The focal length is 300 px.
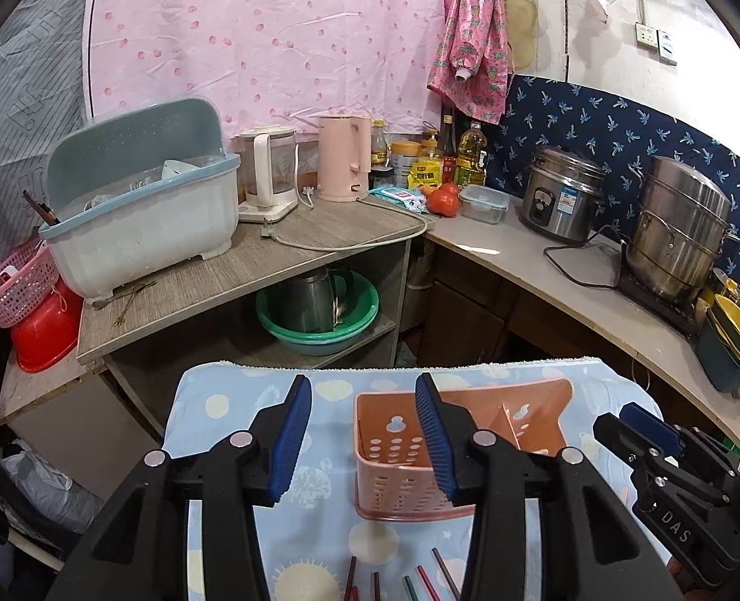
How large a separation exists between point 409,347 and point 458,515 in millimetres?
1028

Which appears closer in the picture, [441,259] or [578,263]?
[578,263]

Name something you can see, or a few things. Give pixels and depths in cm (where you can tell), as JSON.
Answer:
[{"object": "steel steamer", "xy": [678, 233]}, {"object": "blue patterned cloth", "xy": [233, 416], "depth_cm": 32.5}, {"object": "pink perforated utensil caddy", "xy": [401, 467]}, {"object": "rice cooker", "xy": [562, 201], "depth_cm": 69.5}, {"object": "dish rack", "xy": [144, 212], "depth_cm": 37.9}]

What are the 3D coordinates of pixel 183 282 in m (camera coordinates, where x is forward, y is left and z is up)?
(0.467, 0.330, 0.032)

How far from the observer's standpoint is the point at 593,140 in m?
0.727

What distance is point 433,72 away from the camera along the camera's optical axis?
0.828 meters

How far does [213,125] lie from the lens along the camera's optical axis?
0.492 metres

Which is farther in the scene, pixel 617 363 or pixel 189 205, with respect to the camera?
pixel 617 363

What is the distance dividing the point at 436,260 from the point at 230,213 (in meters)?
0.613

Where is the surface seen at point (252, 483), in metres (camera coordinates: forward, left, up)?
(0.061, 0.029, -0.045)

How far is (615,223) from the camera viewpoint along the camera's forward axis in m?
0.813

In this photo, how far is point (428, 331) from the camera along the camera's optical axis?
1.067 metres

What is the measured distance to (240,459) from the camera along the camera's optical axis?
0.066m

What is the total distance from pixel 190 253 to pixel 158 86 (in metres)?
0.438

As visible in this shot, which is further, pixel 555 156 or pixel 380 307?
pixel 380 307

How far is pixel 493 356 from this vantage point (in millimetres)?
872

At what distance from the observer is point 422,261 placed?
0.919 meters

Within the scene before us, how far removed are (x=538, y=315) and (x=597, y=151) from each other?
67.1 centimetres
